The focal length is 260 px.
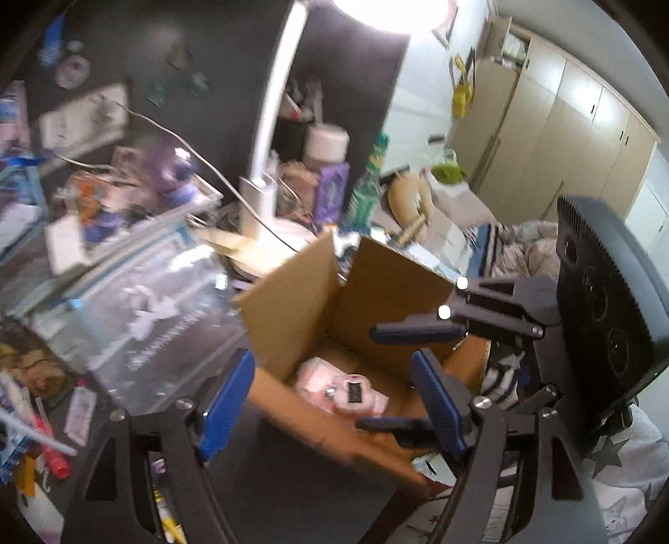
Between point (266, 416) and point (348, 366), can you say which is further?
point (348, 366)

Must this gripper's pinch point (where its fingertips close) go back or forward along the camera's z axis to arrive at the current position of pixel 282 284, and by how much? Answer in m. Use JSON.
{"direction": "forward", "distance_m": 0.084}

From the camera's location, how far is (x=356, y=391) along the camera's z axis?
0.277 m

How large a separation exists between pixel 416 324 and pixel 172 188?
12.11 inches

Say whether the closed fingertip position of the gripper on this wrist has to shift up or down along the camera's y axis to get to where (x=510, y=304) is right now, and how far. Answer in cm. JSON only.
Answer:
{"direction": "up", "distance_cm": 2.1}

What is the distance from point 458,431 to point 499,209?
9.166ft

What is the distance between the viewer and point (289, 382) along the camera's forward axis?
0.303 m

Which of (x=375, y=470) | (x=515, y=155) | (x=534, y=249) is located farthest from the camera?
(x=515, y=155)

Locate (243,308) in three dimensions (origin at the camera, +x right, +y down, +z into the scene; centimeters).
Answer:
(-6.6, 1.9, 18.0)

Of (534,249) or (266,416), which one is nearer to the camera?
(266,416)

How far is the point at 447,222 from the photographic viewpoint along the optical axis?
112.9 cm

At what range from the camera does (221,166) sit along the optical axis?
469 millimetres

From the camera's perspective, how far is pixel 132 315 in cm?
22.8

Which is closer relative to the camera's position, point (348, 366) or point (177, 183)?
point (177, 183)

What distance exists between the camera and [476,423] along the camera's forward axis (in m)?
0.069

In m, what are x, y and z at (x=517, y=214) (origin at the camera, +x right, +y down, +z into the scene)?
(1.871, -0.696, 2.057)

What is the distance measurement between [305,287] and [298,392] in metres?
0.134

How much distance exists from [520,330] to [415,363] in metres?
0.075

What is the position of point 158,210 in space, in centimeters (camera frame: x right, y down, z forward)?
(-21.9, -9.1, 25.8)

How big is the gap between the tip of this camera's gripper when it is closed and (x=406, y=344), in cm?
5.1

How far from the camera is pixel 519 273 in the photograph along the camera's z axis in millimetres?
937

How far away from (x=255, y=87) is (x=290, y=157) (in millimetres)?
187

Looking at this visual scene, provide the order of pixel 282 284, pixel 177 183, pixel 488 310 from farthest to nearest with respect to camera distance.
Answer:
pixel 177 183
pixel 282 284
pixel 488 310

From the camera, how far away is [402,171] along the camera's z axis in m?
1.051

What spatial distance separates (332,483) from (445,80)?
6.446 feet

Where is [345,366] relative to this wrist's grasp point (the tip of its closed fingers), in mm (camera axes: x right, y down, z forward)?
(17, 80, 208)

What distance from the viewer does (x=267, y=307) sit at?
205mm
